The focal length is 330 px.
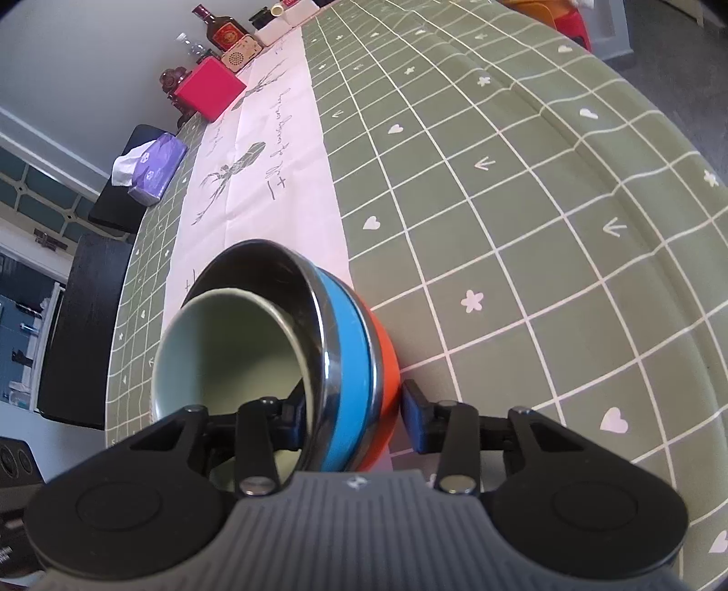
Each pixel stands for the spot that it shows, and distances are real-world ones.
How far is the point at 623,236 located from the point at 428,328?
13.2 cm

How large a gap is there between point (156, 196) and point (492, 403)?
2.442 feet

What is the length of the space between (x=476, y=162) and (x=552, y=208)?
0.232 ft

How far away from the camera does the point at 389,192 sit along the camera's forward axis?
0.852 ft

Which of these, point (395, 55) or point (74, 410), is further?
point (74, 410)

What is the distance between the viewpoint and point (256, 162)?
41.1cm

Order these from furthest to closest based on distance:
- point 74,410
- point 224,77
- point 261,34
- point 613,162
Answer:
point 261,34 > point 224,77 > point 74,410 > point 613,162

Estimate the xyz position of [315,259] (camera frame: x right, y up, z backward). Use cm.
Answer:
(-3.4, 3.8, -27.6)

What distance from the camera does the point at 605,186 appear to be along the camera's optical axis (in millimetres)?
162

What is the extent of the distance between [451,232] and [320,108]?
28.4 centimetres

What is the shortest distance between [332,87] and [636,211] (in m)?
0.393

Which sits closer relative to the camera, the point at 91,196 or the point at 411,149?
the point at 411,149

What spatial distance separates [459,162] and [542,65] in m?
0.145

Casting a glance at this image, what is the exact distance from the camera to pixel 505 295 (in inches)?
7.15

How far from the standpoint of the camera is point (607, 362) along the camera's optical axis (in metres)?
0.136

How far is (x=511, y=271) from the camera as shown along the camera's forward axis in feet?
0.604

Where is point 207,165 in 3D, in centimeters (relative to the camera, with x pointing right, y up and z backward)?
(-26.7, 25.0, -52.8)

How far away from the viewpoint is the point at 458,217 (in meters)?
0.217

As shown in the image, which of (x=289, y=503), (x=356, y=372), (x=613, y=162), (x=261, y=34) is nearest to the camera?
(x=289, y=503)

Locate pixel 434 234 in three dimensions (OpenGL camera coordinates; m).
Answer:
(0.052, 0.048, -0.222)

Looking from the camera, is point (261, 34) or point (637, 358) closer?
point (637, 358)

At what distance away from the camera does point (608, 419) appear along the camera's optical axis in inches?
4.99

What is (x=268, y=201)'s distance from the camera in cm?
35.3
